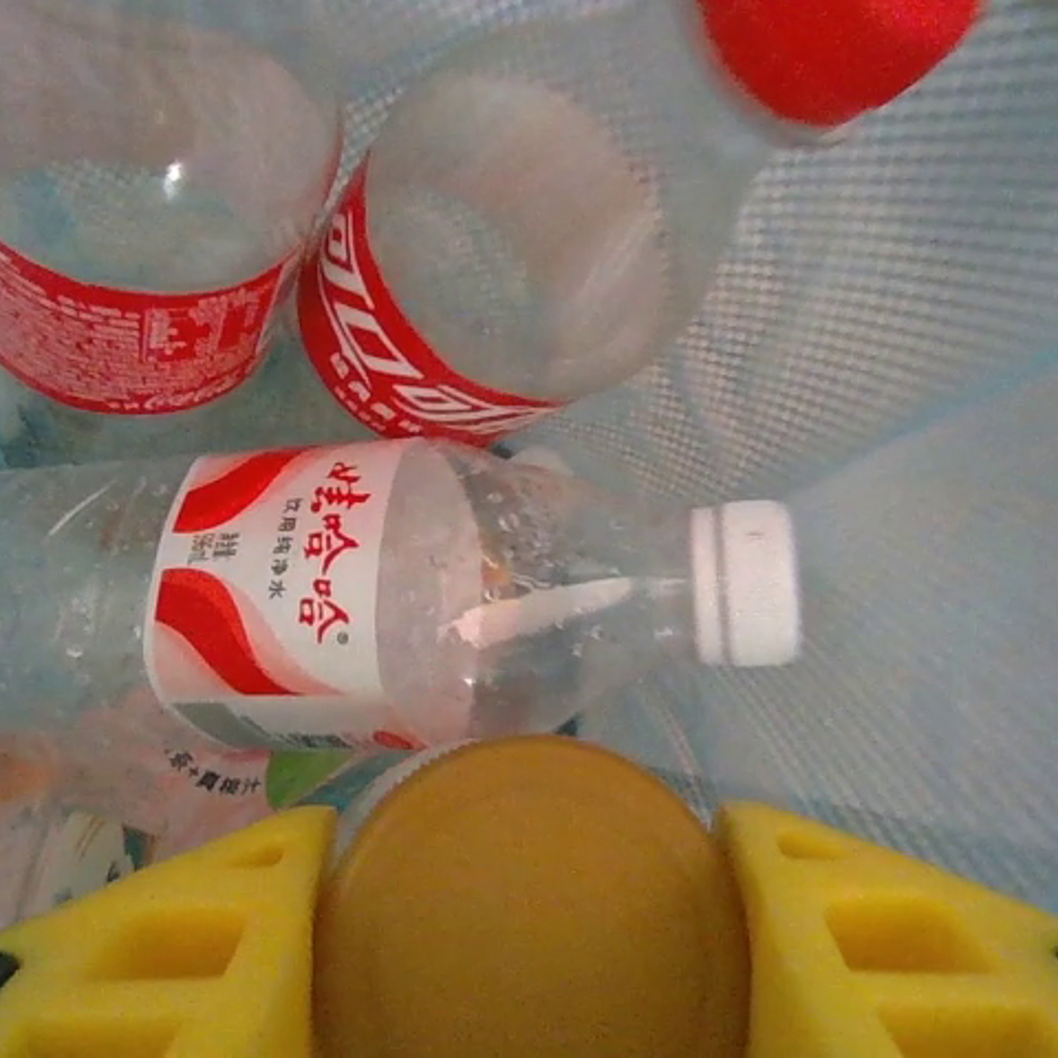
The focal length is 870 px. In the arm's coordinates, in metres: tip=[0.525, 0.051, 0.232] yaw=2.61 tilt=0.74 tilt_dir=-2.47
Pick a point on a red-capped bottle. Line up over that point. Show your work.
Red-capped bottle: pixel (481, 289)
Where the gripper would land: (528, 858)
Gap right in the image ≈ 0.002 m
Gap up in the image ≈ 0.081 m
Image right, in the arm's axes = (cos(yaw), sin(yaw)) = (cos(2.61), sin(2.61)) = (-0.862, 0.507)
Image up, in the arm's axes = (-sin(yaw), cos(yaw)) = (-0.507, -0.862)
Move = gap right × image right + gap up × image up = 0.002 × (-0.862, 0.507) + 0.081 × (-0.507, -0.862) = (-0.043, -0.069) m
Target = tip + move = (0.525, 0.051) + (-0.043, -0.069) = (0.482, -0.018) m
Distance to move = √((-0.043)² + (-0.069)²) = 0.081 m
Already lined up (within 0.02 m)? 0.081 ≥ 0.02, so no
